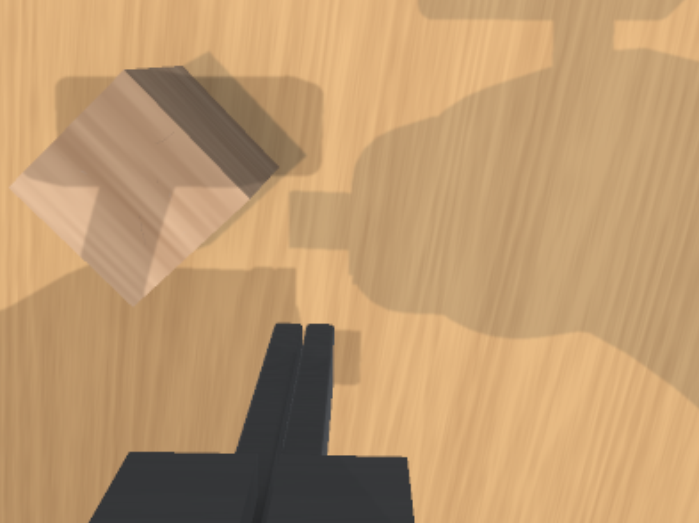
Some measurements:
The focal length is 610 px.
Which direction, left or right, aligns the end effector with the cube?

left

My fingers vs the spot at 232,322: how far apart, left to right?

2.7 cm to the left

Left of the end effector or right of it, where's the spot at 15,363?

left

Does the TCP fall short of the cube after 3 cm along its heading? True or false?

false

